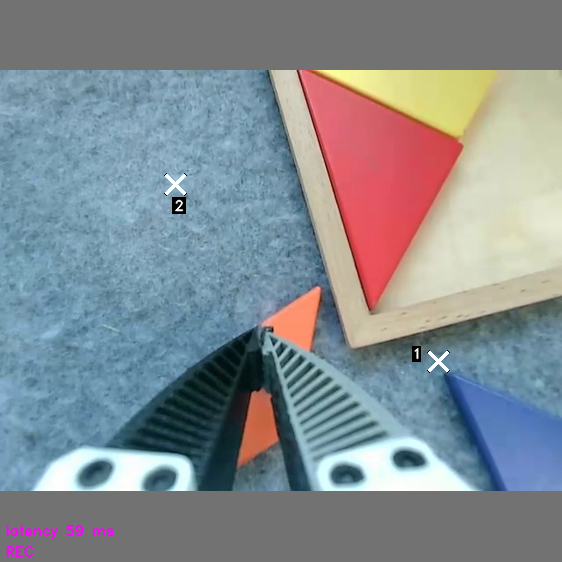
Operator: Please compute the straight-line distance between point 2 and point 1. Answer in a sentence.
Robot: distance from point 2 to point 1 is roughly 11.7 centimeters
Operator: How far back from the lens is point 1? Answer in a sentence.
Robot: The image puts point 1 at a depth of 13.8 centimeters.
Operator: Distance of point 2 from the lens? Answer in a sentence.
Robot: The estimated depth of point 2 from the camera is 15.5 centimeters.
